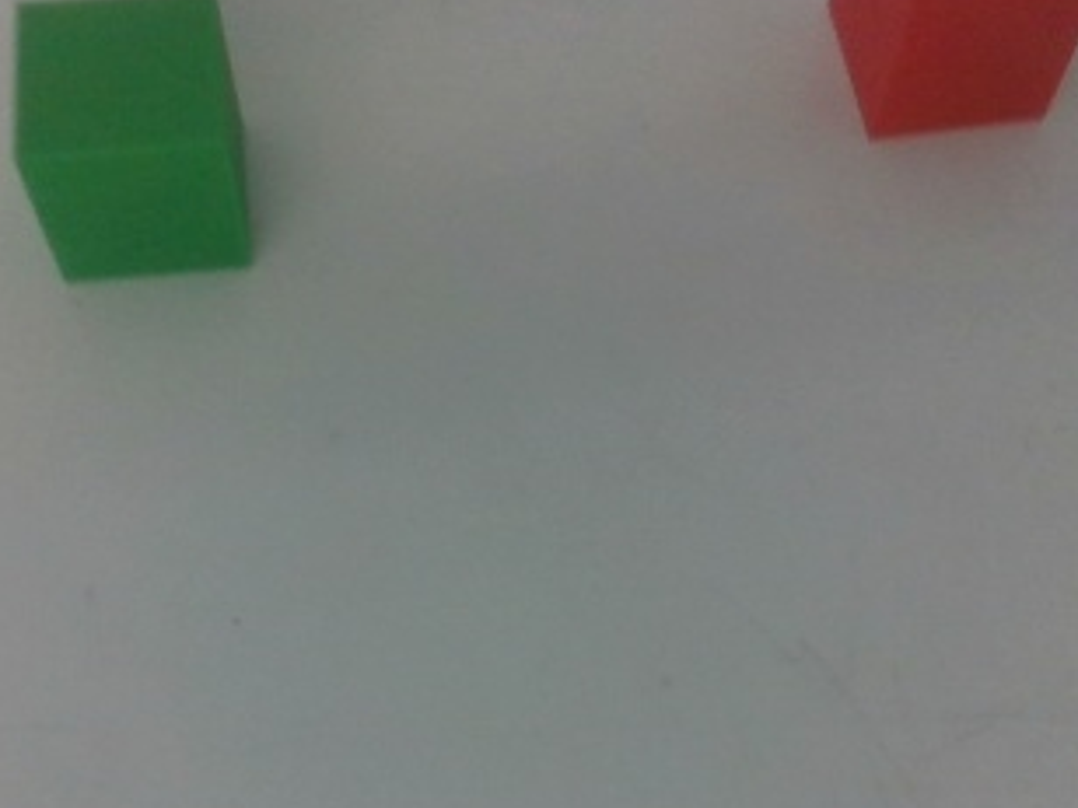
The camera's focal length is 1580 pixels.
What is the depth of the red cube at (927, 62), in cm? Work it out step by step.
Actual size ≈ 5.9 cm
Opposite edges: (845, 62), (1069, 62)
Size in pixels = 1069 - 845 = 224 px
Distance from the camera = focal length × actual size / size in pixels = 1580 × 5.9 / 224 = 41.6 cm
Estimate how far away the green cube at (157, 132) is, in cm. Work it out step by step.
Actual size ≈ 5.4 cm
Opposite edges: (15, 144), (238, 126)
Size in pixels = √((238 - 15)² + (144 - 126)²) = 224 px
Distance from the camera = focal length × actual size / size in pixels = 1580 × 5.4 / 224 = 38.1 cm
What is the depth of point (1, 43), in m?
0.472
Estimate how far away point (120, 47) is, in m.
0.398
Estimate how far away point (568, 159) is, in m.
0.444
